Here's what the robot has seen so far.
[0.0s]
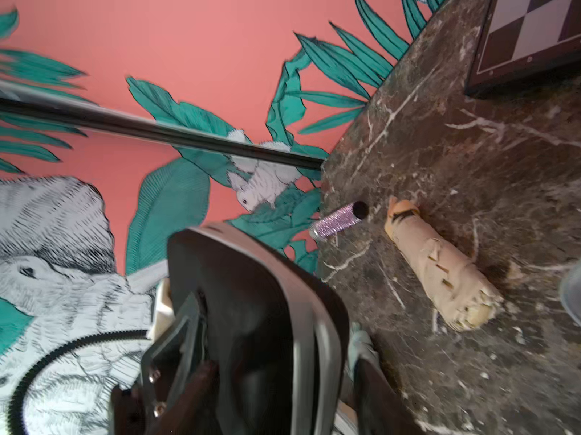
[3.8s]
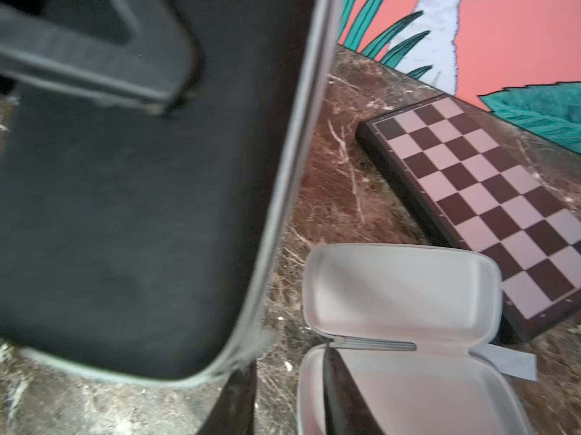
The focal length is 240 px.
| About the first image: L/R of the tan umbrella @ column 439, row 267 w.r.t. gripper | right |
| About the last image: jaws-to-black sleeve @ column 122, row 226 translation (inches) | 1.5 left, 2.5 up and 0.6 back |
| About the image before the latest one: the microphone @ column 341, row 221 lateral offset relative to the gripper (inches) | 4.4 right |
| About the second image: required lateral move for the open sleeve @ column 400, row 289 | right |
